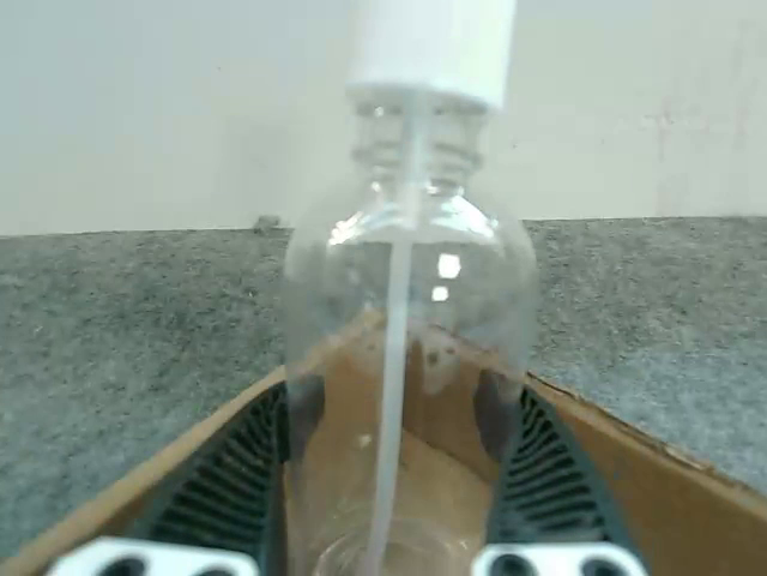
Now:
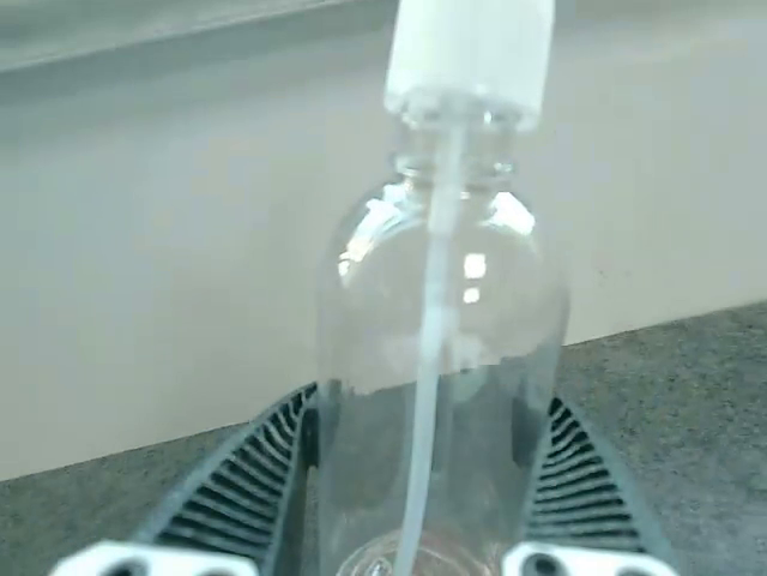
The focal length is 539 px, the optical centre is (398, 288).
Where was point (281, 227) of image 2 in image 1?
out of view
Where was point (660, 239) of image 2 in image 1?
[749, 77]
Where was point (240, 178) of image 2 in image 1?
out of view
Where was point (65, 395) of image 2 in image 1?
out of view
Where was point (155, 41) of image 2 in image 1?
out of view
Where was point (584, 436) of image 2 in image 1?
on the gripper
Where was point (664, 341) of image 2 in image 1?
[717, 229]
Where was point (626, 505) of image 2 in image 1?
on the gripper
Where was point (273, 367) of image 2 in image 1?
[195, 152]
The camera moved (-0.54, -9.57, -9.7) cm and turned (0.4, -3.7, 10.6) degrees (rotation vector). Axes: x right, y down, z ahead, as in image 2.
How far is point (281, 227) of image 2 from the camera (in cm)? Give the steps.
Same point in image 1: out of view, so can't triangulate
Depth ≈ 29.6 cm
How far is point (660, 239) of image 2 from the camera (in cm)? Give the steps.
Same point in image 1: (749, 77)
Lens distortion: small
With the camera's turn undone = (749, 77) rotated by (-0.4, 3.7, -10.6) degrees = (752, 6)
Shift in y = 6 − 239 = -233 px
Pixels from centre = 6 − 288 = -282 px
Depth = (focal length × move down − pixels from centre × move ahead) / shift = (539 × (-9.57) − (-282) × (-9.7)) / (-233) = (-5158.23 − 2735.4) / (-233) = -7893.63 / (-233) = 33.9 cm
